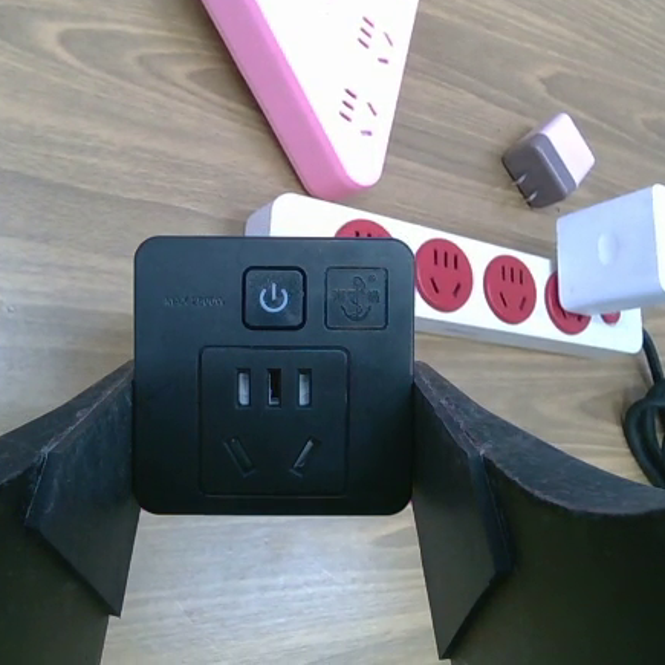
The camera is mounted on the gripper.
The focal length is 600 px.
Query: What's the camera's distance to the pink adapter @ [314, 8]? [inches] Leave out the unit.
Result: 10.2
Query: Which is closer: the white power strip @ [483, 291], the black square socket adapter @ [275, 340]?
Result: black square socket adapter
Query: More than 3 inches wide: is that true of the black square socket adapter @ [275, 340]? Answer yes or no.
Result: no
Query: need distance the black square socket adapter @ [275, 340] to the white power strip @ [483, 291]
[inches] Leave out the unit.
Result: 8.0
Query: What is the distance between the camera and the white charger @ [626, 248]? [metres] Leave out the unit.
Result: 0.292
